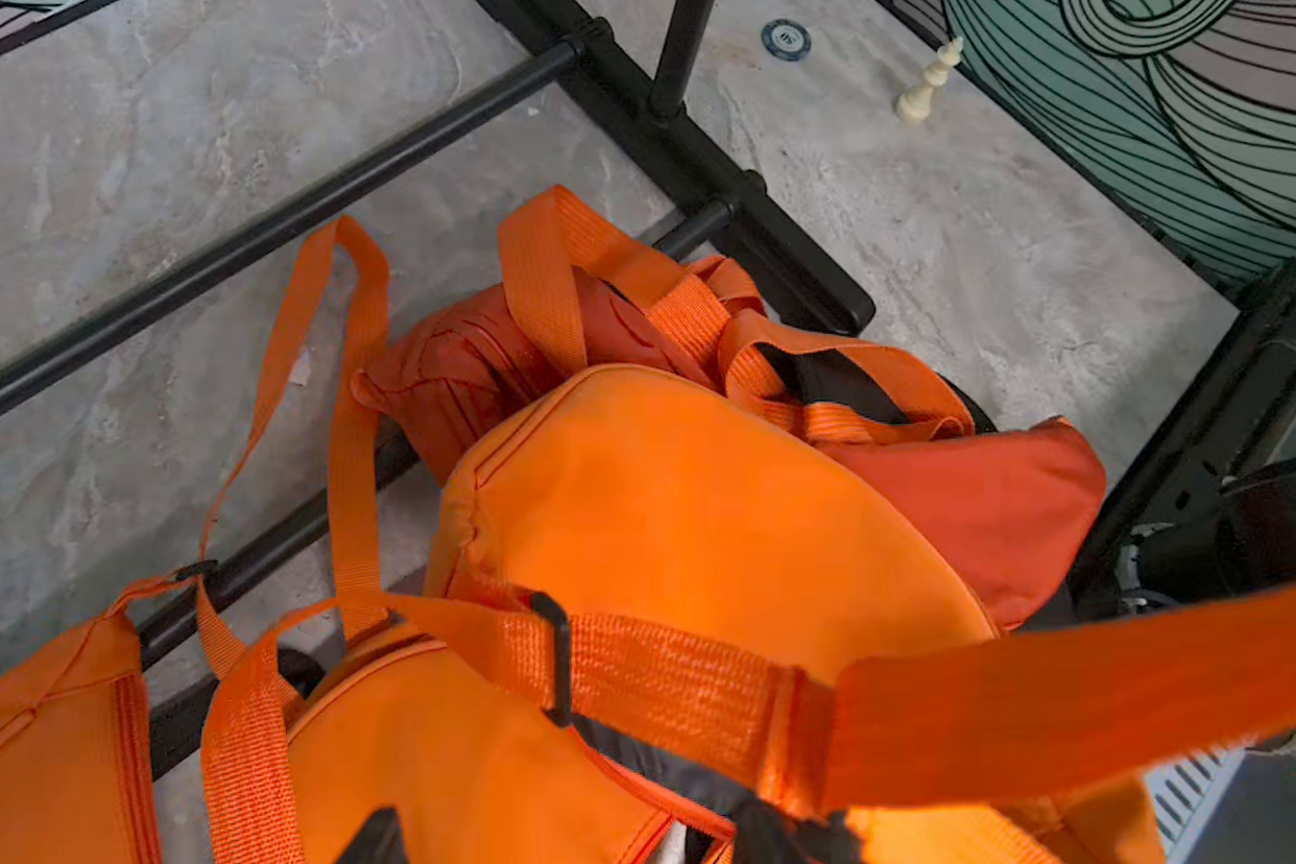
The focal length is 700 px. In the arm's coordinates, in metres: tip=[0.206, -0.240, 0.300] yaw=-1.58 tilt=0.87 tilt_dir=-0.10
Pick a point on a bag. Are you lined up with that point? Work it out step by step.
Bag: pixel (466, 834)
Where the gripper would land if it went straight down: (515, 774)
Offset right in the image ~ -0.019 m
Offset up in the image ~ -0.020 m
Image right, in the arm's axes = (cos(yaw), sin(yaw)) = (cos(-1.58), sin(-1.58)) = (-0.009, -1.000)
Image up, in the arm's axes = (-sin(yaw), cos(yaw)) = (1.000, -0.009)
Move = offset right * image right + offset up * image up = -0.019 * (-0.009, -1.000) + (-0.020) * (1.000, -0.009) = (-0.020, 0.019) m
Goal = tip + move = (0.206, -0.240) + (-0.020, 0.019) = (0.186, -0.221) m
Length of the move = sqrt((-0.020)**2 + 0.019**2) = 0.028 m
Lined up (within 0.02 m)? 0.028 >= 0.02, so no
